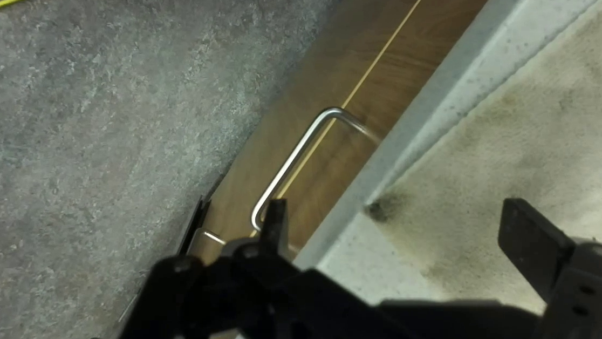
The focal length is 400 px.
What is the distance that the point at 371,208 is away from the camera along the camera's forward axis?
0.172 m

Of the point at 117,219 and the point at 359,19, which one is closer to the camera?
the point at 359,19

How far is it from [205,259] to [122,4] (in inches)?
29.14

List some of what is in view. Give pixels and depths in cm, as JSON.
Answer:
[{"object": "drawer handle", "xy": [298, 155], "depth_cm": 28.8}]

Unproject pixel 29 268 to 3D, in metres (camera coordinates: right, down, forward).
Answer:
(-0.799, 0.292, 1.206)

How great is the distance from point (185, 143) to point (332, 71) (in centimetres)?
69.2

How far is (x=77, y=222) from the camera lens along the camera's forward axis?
1.162 meters

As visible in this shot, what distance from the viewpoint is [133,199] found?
45.16 inches

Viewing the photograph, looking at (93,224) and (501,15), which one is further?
(93,224)

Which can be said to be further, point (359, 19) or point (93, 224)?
point (93, 224)

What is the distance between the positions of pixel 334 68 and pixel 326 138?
0.195 m

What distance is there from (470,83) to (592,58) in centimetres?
4.8

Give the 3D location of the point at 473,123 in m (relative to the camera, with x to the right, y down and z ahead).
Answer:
(0.071, -0.019, 0.159)

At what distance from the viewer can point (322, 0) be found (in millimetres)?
997

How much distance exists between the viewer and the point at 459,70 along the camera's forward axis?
0.166 meters

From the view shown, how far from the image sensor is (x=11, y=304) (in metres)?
1.243

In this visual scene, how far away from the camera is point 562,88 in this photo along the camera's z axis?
15.6cm

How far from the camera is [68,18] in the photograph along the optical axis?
0.981 meters
